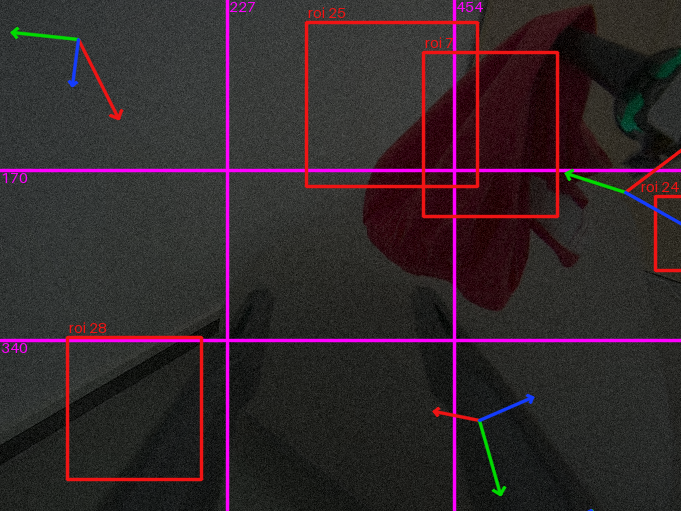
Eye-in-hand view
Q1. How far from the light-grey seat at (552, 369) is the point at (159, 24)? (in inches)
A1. 26.8 inches

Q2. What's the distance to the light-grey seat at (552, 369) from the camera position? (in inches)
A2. 14.2 inches

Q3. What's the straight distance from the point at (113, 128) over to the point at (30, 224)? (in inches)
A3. 6.9 inches

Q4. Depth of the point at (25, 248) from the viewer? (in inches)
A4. 17.6 inches

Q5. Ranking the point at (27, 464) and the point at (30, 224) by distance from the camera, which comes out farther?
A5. The point at (27, 464)

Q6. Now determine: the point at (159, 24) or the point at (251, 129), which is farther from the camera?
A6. The point at (251, 129)

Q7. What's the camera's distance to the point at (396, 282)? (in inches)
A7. 18.3 inches

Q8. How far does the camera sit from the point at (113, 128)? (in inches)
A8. 19.4 inches

